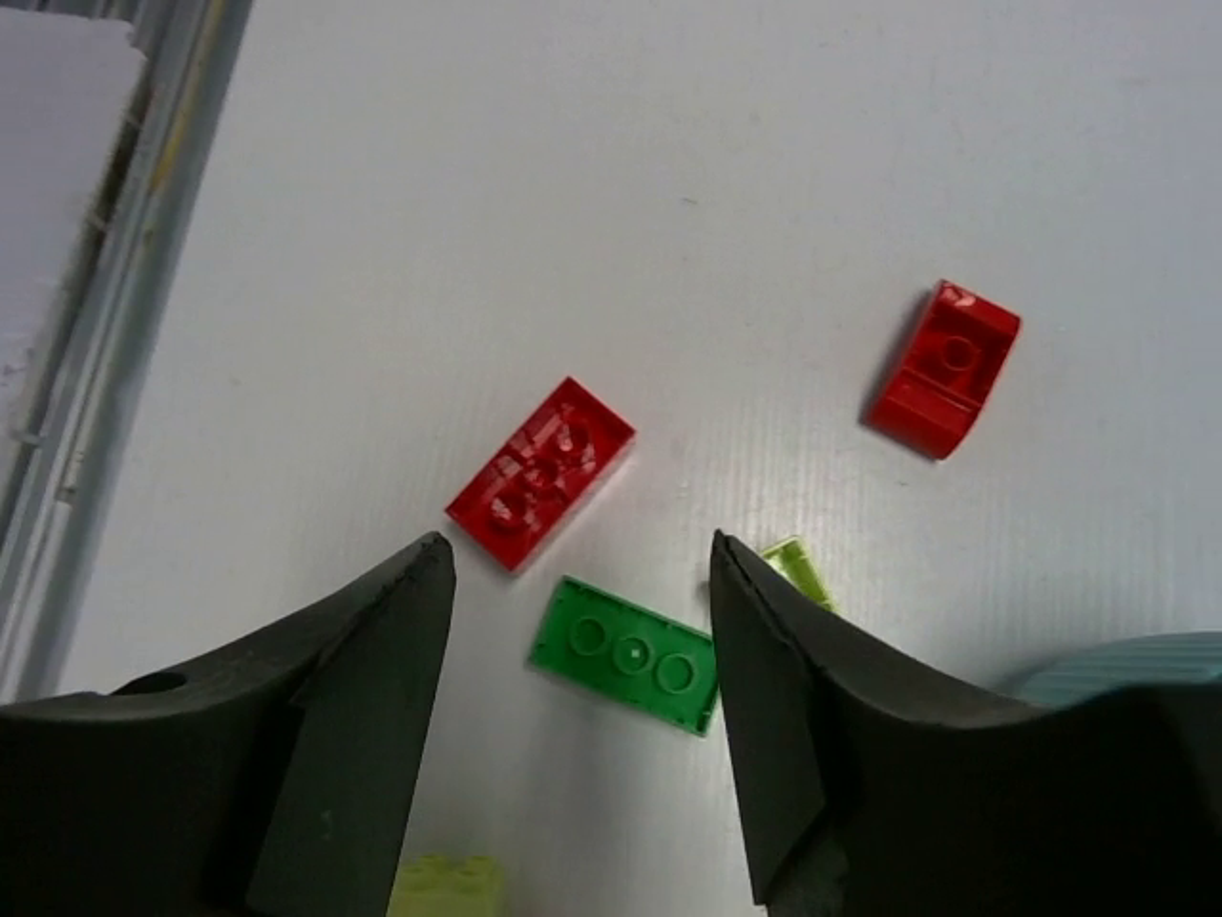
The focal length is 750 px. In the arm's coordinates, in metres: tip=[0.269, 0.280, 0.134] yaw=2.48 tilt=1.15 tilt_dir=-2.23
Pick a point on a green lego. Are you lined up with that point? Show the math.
Green lego: pixel (638, 658)
Going straight down, the gripper lands at: (589, 603)
Error right in the image: about 0.017 m
Error up in the image: about -0.017 m
Image right, in the arm's axes = (cos(yaw), sin(yaw)) = (cos(2.48), sin(2.48)) = (-0.789, 0.614)
Image up, in the arm's axes = (-sin(yaw), cos(yaw)) = (-0.614, -0.789)
Move = error right * image right + error up * image up = 0.017 * (-0.789, 0.614) + (-0.017) * (-0.614, -0.789) = (-0.003, 0.024) m
New position = tip + move = (0.269, 0.280) + (-0.003, 0.024) = (0.266, 0.304) m
Distance to move = sqrt((-0.003)^2 + 0.024^2) = 0.024 m
Lined up (within 0.02 m)? 0.024 >= 0.02, so no
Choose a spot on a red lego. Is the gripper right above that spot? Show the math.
Red lego: pixel (562, 449)
Going straight down, the gripper lands at: (589, 603)
Error right in the image: about -0.011 m
Error up in the image: about 0.051 m
Image right, in the arm's axes = (cos(yaw), sin(yaw)) = (cos(2.48), sin(2.48)) = (-0.789, 0.614)
Image up, in the arm's axes = (-sin(yaw), cos(yaw)) = (-0.614, -0.789)
Move = error right * image right + error up * image up = -0.011 * (-0.789, 0.614) + 0.051 * (-0.614, -0.789) = (-0.023, -0.047) m
New position = tip + move = (0.269, 0.280) + (-0.023, -0.047) = (0.246, 0.233) m
Distance to move = sqrt((-0.023)^2 + (-0.047)^2) = 0.052 m
Lined up (within 0.02 m)? 0.052 >= 0.02, so no
